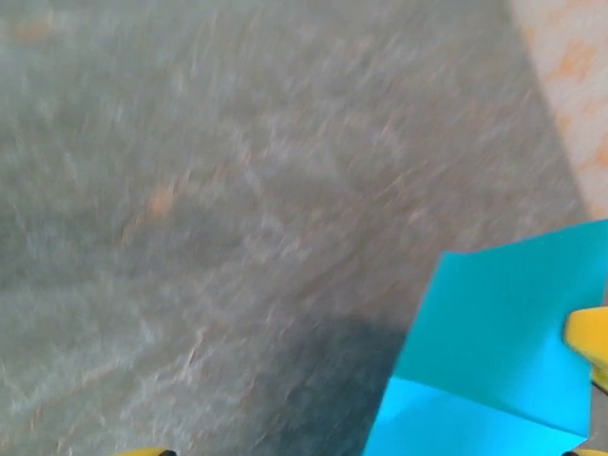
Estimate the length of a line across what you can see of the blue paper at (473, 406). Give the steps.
Physical span ≈ 7.8 cm
Edges: (392, 376), (576, 444)
Span in the image = √((576 − 392)² + (444 − 376)²) = 196 px
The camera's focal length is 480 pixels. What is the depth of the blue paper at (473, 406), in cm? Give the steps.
Distance = focal length × physical span / span in the image = 480 × 7.8 / 196 = 19.1 cm
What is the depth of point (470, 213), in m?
0.45
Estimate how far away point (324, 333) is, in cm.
30.1
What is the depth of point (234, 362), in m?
0.26
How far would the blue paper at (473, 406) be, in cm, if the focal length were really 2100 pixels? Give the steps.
Distance = focal length × physical span / span in the image = 2100 × 7.8 / 196 = 83.6 cm
